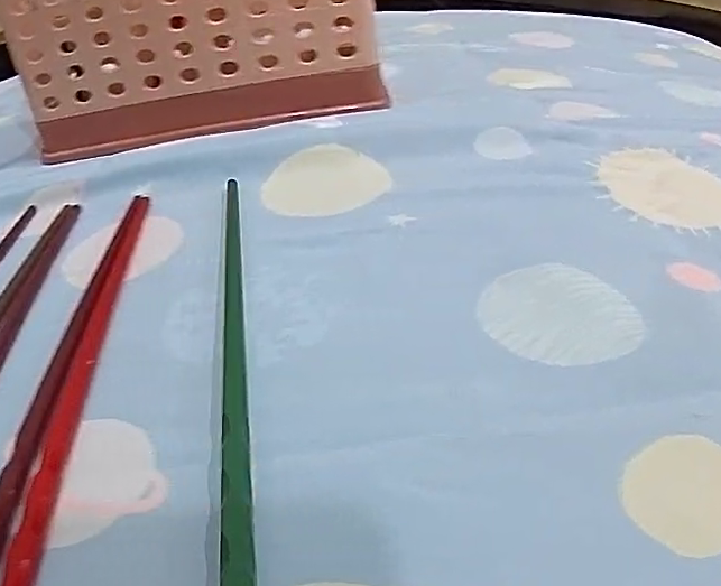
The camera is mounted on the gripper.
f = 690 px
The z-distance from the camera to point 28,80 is 12.8 inches.
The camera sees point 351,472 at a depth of 6.1 inches.
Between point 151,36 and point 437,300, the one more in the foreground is point 437,300.
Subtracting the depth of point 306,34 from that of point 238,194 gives -2.0 inches.
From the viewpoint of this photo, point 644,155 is 11.4 inches away.
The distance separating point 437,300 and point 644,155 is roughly 5.9 inches.
